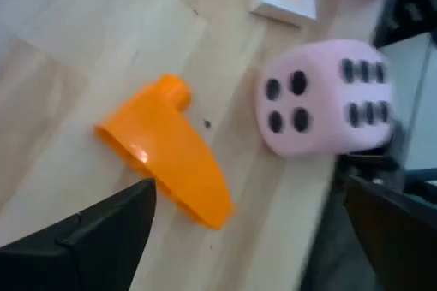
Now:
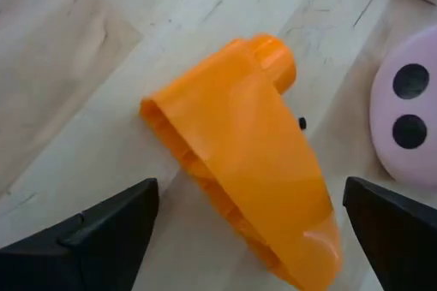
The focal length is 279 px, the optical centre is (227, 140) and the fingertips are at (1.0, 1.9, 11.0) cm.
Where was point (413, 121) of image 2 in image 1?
[276, 115]
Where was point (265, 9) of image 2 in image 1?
[172, 51]
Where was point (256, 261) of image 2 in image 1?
[186, 215]
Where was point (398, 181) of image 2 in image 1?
[278, 154]
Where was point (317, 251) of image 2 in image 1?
[216, 198]
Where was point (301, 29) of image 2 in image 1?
[200, 60]
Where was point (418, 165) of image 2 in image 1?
[282, 142]
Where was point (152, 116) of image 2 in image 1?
[103, 135]
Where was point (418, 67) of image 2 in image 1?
[274, 80]
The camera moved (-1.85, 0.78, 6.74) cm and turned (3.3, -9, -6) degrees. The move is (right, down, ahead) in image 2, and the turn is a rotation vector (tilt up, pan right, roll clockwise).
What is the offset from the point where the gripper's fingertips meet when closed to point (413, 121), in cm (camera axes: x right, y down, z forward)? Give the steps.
Same point in image 1: (276, 115)
Lens distortion: small
Corrected for the turn = (276, 115) rotated by (-3.3, 9, 6) degrees = (324, 138)
Parallax in x = 324 - 413 = -89 px
Pixels from centre = 324 - 227 = 97 px
Depth = (focal length × move right - pixels from centre × move ahead) / parallax = (279 × (-1.85) - 97 × 6.74) / (-89) = (-516.15 - 653.78) / (-89) = -1169.93 / (-89) = 13.1 cm
Right of the camera = (x - centre x) × depth / focal length = (413 - 227) × 13.1 / 279 = 8.7 cm
Down from the camera = (y - centre y) × depth / focal length = (121 - 140) × 13.1 / 279 = -0.9 cm
Offset = (right, down, depth) - fingertips = (8.7, -0.9, 13.1) - (1.0, 1.9, 11.0) = (7.7, -2.8, 2.1) cm
Between the fingers? no
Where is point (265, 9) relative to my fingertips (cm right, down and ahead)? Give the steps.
Same point in image 1: (172, 51)
Lens distortion: small
Corrected for the turn = (172, 51) rotated by (-3.3, 9, 6) degrees = (225, 67)
Parallax in y = 67 - 9 = 58 px
Pixels from centre = 67 - 140 = -73 px
Depth = (focal length × move down - pixels from centre × move ahead) / parallax = (279 × 0.78 - (-73) × 6.74) / 58 = (217.62 - (-492.02)) / 58 = 709.64 / 58 = 12.2 cm
Right of the camera = (x - centre x) × depth / focal length = (265 - 227) × 12.2 / 279 = 1.7 cm
Down from the camera = (y - centre y) × depth / focal length = (9 - 140) × 12.2 / 279 = -5.7 cm
Offset = (right, down, depth) - fingertips = (1.7, -5.7, 12.2) - (1.0, 1.9, 11.0) = (0.7, -7.6, 1.2) cm
Between the fingers? no
